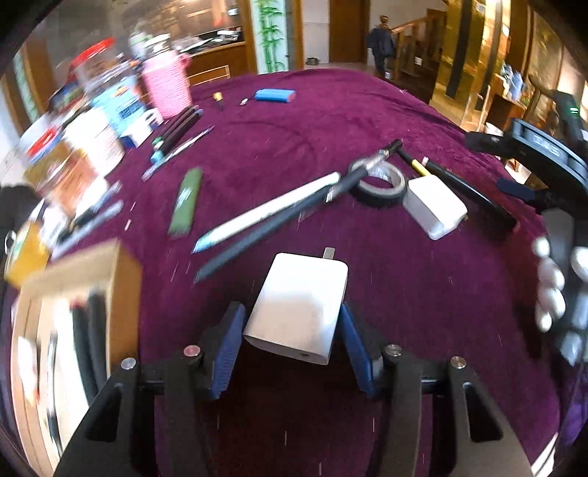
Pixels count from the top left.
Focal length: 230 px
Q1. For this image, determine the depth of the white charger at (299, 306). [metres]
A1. Measured from the camera, the white charger at (299, 306) is 0.112 metres away.

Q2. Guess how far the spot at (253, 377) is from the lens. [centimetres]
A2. From the lens, the spot at (253, 377) is about 11.9 centimetres away.

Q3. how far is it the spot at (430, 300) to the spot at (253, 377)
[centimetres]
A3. The spot at (253, 377) lies at a distance from the spot at (430, 300) of about 13.3 centimetres.

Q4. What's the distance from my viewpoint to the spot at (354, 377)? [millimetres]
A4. From where the picture was taken, the spot at (354, 377) is about 117 millimetres away.

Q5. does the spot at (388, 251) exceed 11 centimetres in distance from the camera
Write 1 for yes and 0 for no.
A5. 1

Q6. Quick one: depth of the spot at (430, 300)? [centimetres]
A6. Measured from the camera, the spot at (430, 300) is 14.0 centimetres away.

